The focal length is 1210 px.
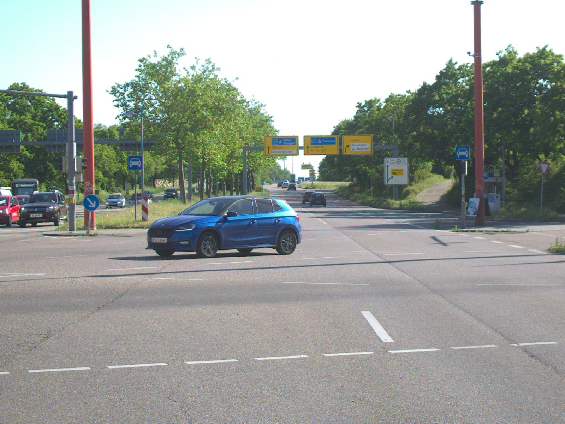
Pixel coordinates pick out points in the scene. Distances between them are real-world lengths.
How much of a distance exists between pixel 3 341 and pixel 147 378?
294 cm

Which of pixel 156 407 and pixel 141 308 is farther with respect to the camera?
pixel 141 308

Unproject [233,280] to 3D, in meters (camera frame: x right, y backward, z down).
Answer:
(-0.84, -20.56, 1.16)

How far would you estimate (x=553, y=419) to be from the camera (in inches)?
333

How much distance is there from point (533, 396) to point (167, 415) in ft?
9.43

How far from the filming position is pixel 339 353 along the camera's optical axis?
11.8 m

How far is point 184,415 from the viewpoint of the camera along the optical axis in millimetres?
8560

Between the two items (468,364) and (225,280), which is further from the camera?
(225,280)

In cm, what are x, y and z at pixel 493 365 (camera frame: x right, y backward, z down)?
(192, -1107, 139)

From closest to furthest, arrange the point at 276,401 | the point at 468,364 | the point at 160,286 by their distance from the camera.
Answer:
the point at 276,401
the point at 468,364
the point at 160,286

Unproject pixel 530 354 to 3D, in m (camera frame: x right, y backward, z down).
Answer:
(2.43, -11.91, 1.39)

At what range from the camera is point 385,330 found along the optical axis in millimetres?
13746

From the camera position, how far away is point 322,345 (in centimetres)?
1230

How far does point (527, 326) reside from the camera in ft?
46.4

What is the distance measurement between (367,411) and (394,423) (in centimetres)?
55

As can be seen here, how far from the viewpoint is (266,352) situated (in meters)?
11.9

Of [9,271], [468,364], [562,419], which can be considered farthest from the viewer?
[9,271]

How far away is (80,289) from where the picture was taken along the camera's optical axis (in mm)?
18913

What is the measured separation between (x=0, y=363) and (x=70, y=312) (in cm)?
437

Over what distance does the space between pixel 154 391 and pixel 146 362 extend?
139cm

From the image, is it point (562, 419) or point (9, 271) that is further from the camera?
point (9, 271)

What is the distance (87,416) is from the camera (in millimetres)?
8469

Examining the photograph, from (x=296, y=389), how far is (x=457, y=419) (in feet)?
5.50
